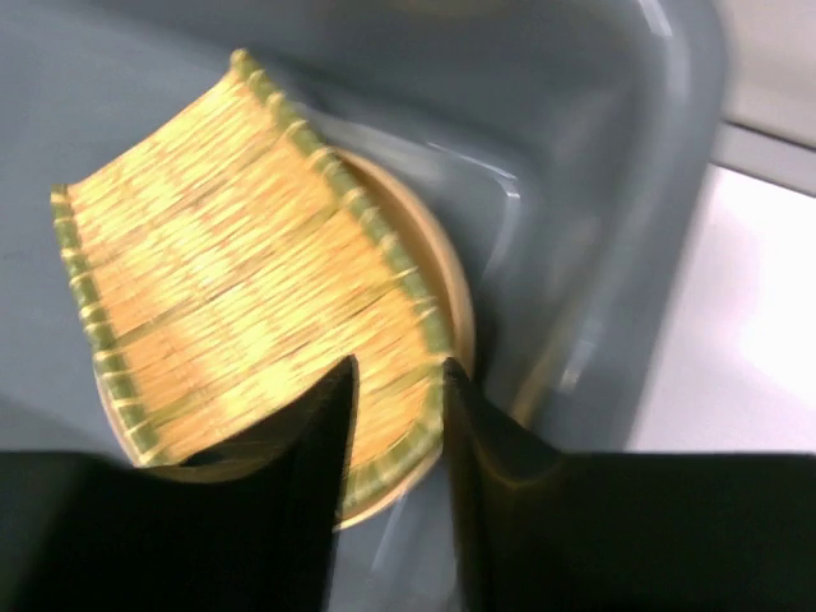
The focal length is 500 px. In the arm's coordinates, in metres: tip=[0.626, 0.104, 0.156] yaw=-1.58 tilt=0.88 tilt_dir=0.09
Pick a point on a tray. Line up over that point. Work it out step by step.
Tray: at (230, 255)
Going straight down, the gripper lands at: (429, 344)
Offset right in the image ≈ -0.106 m
Offset up in the image ≈ 0.044 m
Image right, in the arm's axes = (cos(yaw), sin(yaw)) = (cos(-1.58), sin(-1.58)) = (-0.009, -1.000)
Image up, in the arm's axes = (-sin(yaw), cos(yaw)) = (1.000, -0.009)
Move = offset right × image right + offset up × image up = -0.106 × (-0.009, -1.000) + 0.044 × (1.000, -0.009) = (0.045, 0.106) m
New position = tip + move = (0.626, 0.104) + (0.045, 0.106) = (0.671, 0.210) m
Distance to move = √(0.045² + 0.106²) = 0.115 m
Lined up already (within 0.02 m)? 0.115 ≥ 0.02, so no
